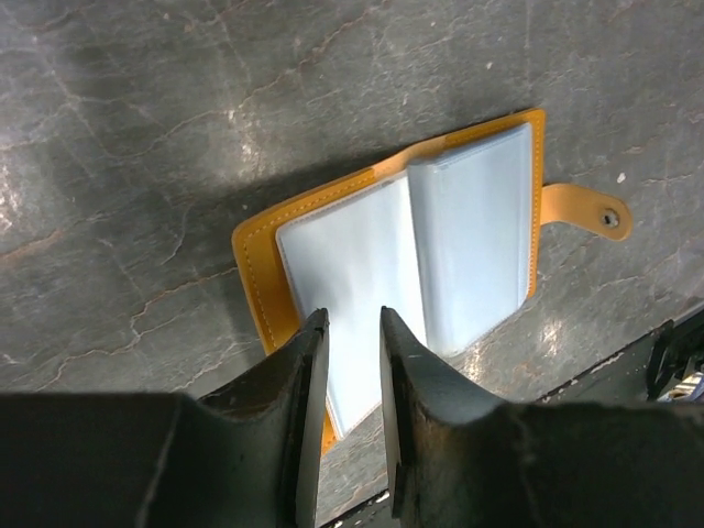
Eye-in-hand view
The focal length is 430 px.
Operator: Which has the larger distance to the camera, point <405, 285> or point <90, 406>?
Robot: point <405, 285>
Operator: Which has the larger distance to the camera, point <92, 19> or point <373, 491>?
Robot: point <373, 491>
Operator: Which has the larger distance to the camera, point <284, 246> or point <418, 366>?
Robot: point <284, 246>
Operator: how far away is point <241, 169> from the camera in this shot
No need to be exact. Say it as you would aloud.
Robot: six inches
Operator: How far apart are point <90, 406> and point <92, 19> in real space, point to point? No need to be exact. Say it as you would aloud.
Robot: five inches
